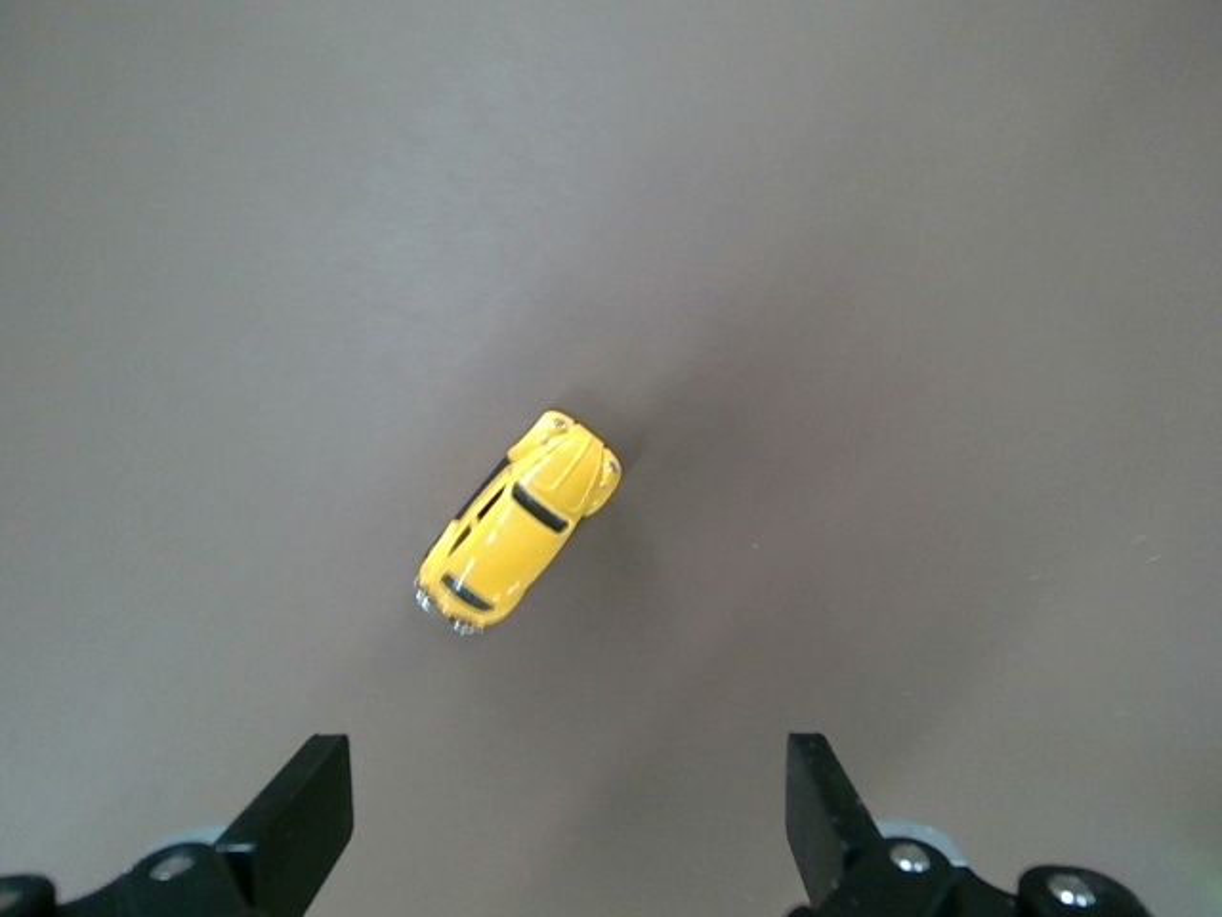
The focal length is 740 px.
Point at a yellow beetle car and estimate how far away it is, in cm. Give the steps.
Position in the image: (558, 476)
Edges: (439, 613), (593, 434)
Size in the image = sqrt((593 - 439)^2 + (613 - 434)^2) = 236 px
True size ≈ 10.8 cm
Depth = focal length * true size / size in the image = 740 * 10.8 / 236 = 33.9 cm
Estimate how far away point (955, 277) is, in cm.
35.1
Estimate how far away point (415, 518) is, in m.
0.35
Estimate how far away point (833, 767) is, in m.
0.13
